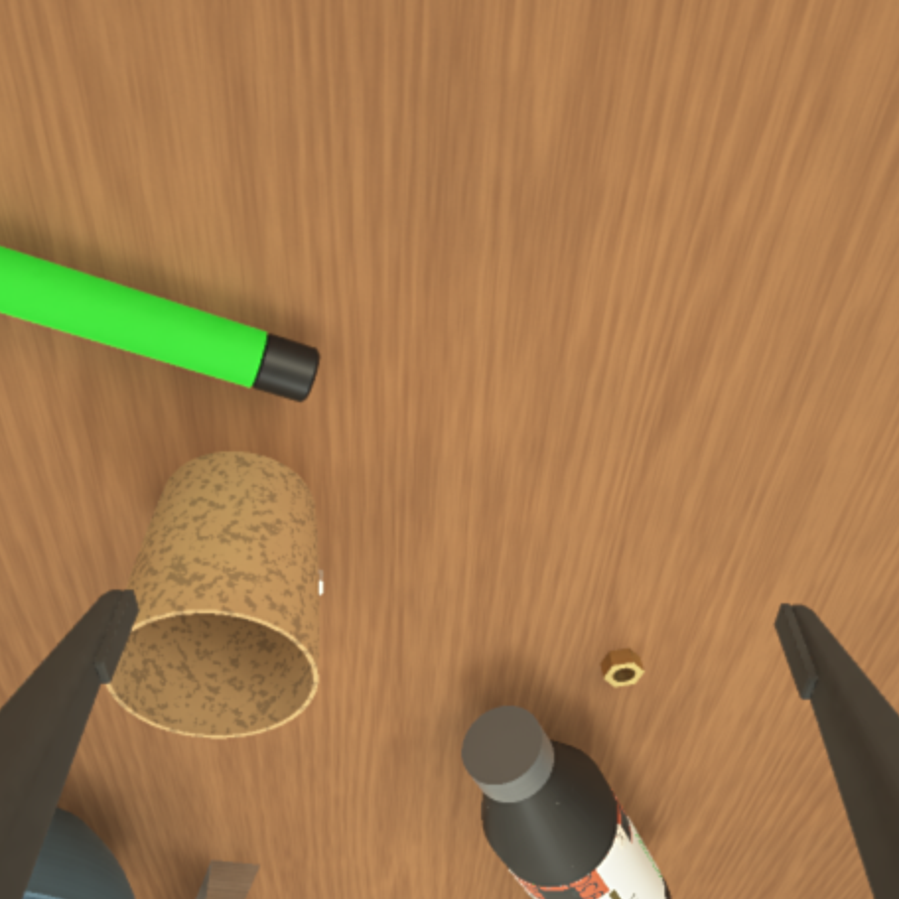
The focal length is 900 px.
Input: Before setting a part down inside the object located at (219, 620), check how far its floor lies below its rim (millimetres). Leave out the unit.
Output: 58
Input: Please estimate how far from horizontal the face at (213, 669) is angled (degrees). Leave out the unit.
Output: 88
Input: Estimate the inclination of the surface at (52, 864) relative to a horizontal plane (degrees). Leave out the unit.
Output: 72
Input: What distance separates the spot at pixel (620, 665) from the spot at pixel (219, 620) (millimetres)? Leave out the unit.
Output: 142
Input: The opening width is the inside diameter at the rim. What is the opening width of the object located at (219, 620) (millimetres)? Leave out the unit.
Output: 49
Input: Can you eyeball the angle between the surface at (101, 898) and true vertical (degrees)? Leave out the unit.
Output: 9
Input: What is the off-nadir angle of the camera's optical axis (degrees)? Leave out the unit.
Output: 40
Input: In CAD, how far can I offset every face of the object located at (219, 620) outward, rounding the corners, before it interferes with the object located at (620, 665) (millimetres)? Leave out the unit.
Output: 120
